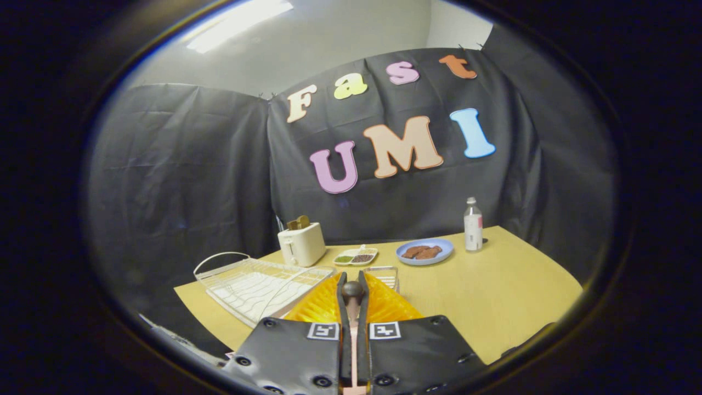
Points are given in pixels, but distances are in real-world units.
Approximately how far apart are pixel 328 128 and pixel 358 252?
84.4 cm

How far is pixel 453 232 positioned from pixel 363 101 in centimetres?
97.2

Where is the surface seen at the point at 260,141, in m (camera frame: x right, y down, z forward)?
(-0.723, -0.542, 1.141)

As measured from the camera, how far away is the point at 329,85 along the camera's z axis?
0.999 meters

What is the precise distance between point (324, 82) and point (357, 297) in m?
1.447

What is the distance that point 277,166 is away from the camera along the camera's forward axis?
115.0 cm

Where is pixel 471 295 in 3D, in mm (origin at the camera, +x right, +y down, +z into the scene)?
(240, 218, 270)

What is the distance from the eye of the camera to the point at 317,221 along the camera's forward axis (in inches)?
43.50

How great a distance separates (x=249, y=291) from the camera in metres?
0.429

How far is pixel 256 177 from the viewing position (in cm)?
109.7

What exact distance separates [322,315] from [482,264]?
482mm

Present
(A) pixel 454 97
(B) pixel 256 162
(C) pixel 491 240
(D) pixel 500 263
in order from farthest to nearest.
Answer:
(B) pixel 256 162 > (A) pixel 454 97 > (C) pixel 491 240 > (D) pixel 500 263

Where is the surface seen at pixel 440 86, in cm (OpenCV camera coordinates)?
(46.8, -75.3, 70.0)

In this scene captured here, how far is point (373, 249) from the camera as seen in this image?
692 mm

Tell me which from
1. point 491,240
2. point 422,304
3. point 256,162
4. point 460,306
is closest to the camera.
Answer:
point 460,306

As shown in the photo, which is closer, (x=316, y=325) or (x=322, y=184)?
(x=316, y=325)

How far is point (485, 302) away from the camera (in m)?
0.228

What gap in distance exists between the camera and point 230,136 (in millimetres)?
923

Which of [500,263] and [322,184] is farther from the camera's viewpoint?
[322,184]

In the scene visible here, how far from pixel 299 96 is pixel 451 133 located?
113.5 centimetres

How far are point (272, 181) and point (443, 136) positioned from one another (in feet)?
3.701

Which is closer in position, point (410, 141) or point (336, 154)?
point (410, 141)

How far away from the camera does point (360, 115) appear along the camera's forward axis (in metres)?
0.925
